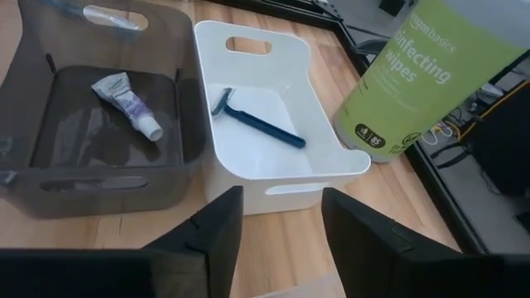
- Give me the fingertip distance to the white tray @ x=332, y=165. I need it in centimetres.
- It's 17 centimetres.
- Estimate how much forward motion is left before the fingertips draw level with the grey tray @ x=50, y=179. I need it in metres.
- 0.04 metres.
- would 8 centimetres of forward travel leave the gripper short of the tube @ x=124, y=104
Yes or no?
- yes
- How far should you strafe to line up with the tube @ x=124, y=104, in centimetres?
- It comes to 14 centimetres left.
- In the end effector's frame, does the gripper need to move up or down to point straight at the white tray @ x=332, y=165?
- The gripper should go down.
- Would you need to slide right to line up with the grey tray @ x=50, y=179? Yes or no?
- no
